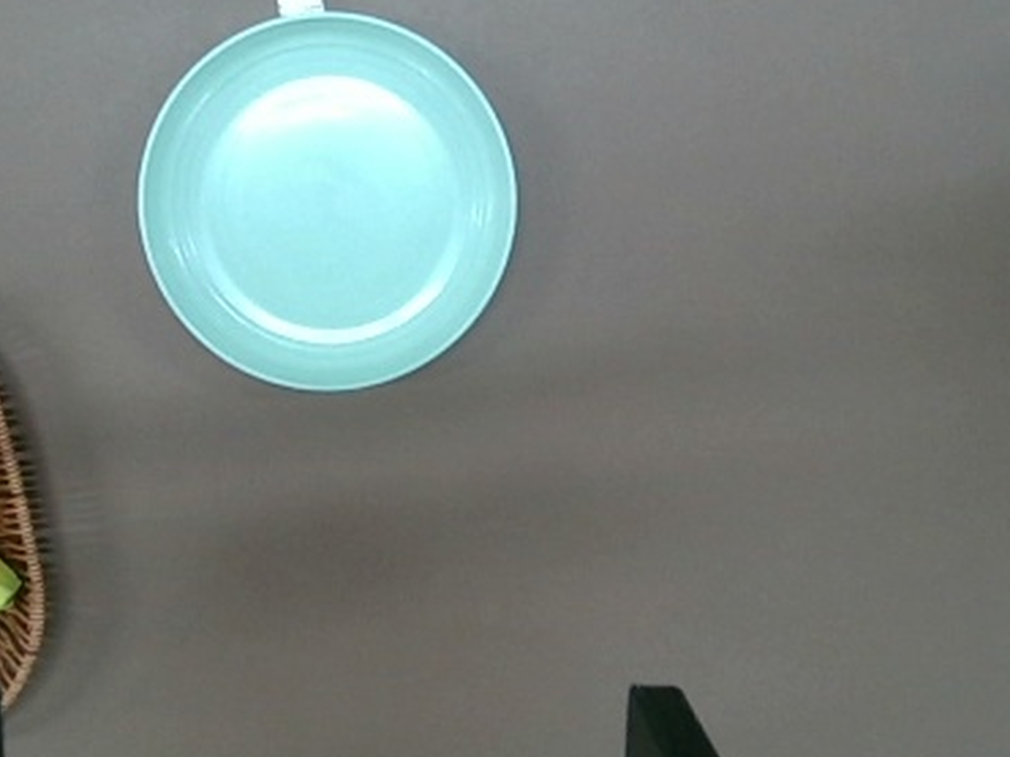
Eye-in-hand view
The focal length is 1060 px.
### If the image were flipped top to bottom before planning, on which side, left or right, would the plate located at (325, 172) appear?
left

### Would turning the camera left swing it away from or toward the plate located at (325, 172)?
toward

